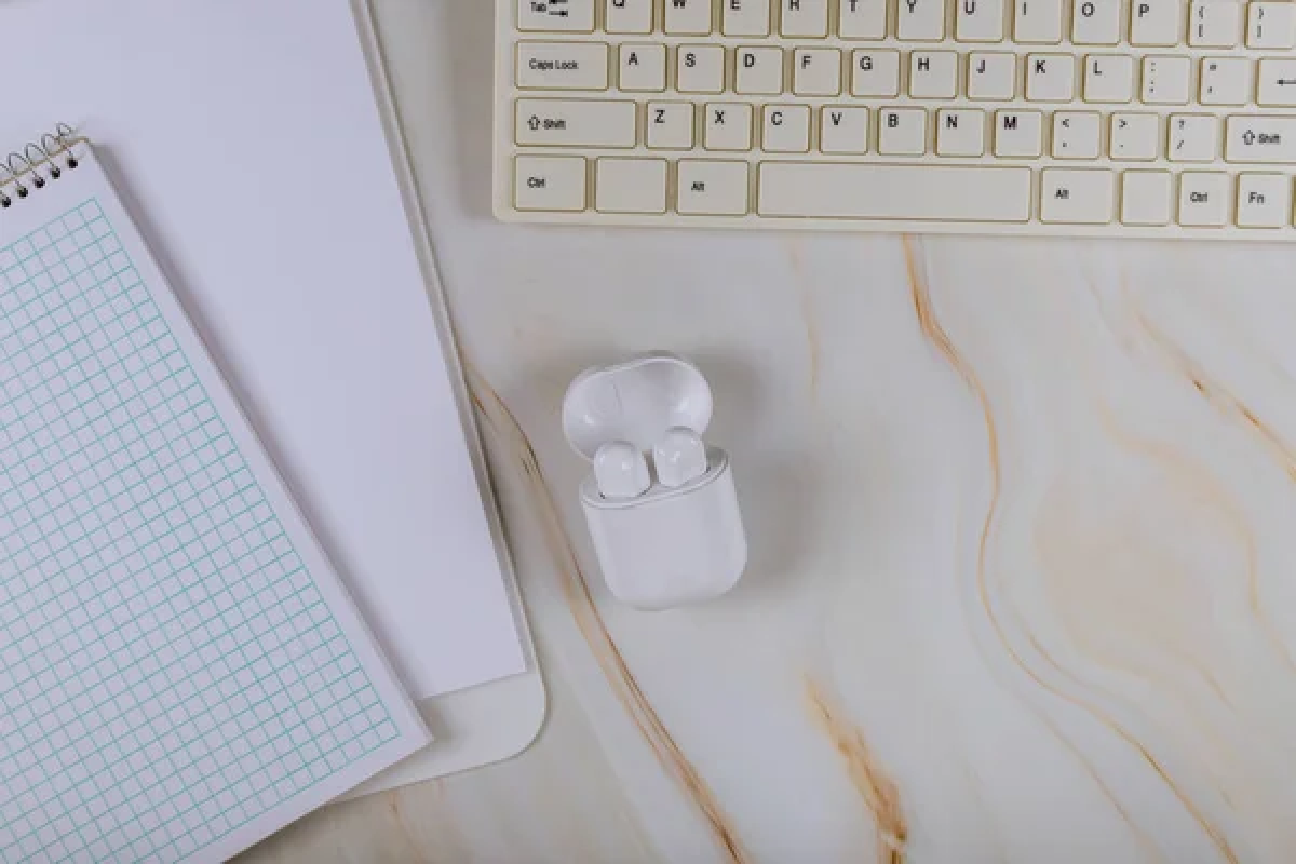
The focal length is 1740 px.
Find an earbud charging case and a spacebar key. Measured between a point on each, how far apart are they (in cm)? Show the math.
Earbud charging case: pixel (662, 517), depth: about 52.4 cm
Spacebar key: pixel (895, 193), depth: about 54.2 cm
Offset across the image: about 12.4 cm
Depth offset = 54.2 - 52.4 = 1.8 cm
Total distance = sqrt(offset across the image^2 + depth offset^2) = sqrt(12.4^2 + 1.8^2) = 12.5 cm
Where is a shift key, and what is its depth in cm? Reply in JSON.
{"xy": [575, 124], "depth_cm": 53.9}
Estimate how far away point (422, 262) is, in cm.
55.8
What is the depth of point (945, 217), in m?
0.54
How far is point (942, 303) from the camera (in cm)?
56.1
